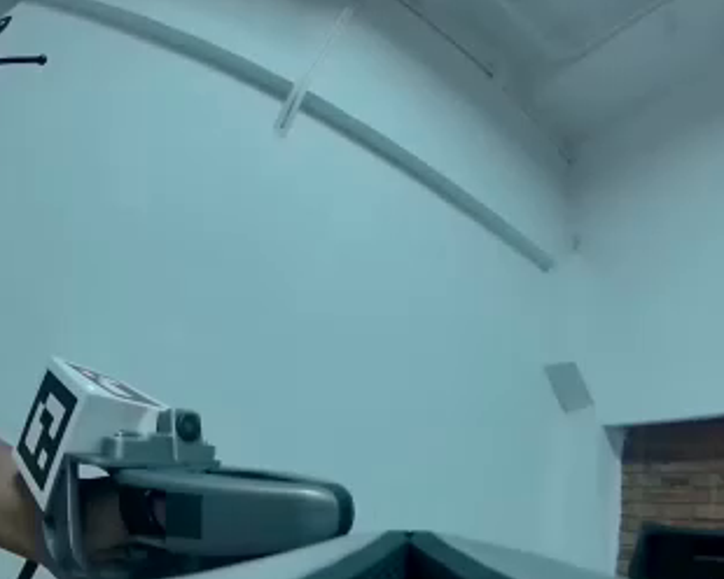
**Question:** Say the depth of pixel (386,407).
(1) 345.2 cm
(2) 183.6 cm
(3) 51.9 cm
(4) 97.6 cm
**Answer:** (4) 97.6 cm

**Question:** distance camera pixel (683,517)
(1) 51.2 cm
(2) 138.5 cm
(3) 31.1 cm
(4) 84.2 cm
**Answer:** (4) 84.2 cm

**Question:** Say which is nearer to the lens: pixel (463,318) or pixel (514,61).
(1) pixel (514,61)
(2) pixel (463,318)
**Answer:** (2) pixel (463,318)

